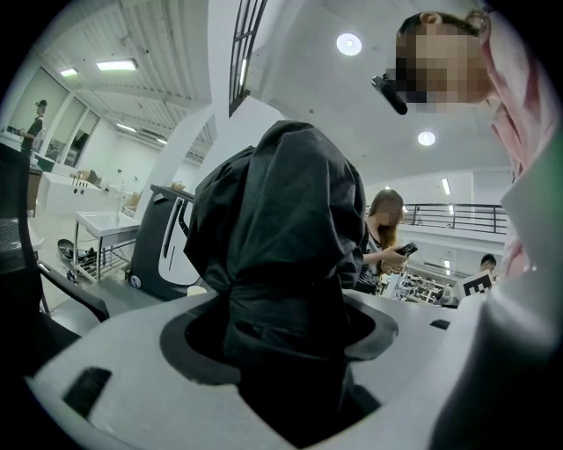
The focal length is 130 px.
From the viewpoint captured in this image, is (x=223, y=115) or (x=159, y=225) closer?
(x=159, y=225)

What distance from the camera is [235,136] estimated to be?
2.39 m

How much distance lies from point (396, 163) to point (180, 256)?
304.07 inches

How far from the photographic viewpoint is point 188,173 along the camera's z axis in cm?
425.8

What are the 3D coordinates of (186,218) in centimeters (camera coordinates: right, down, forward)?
(-83.8, -4.9, 103.1)

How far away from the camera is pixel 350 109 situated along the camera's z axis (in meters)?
3.55

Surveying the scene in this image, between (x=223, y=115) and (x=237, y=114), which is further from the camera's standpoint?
(x=237, y=114)

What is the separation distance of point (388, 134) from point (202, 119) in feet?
19.24

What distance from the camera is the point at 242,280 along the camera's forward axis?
7.3 cm

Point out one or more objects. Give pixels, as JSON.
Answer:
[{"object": "black folded fabric umbrella", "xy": [282, 219]}]

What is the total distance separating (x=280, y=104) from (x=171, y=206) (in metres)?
6.36

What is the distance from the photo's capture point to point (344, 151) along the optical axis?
5.97m

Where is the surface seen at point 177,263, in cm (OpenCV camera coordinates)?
(-94.6, 35.8, 99.8)

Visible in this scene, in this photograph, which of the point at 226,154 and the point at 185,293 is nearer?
the point at 185,293

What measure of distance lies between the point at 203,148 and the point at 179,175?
1.48 metres

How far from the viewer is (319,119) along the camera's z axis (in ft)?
15.35

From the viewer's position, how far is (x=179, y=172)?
3982mm

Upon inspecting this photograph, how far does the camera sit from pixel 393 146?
3.94m
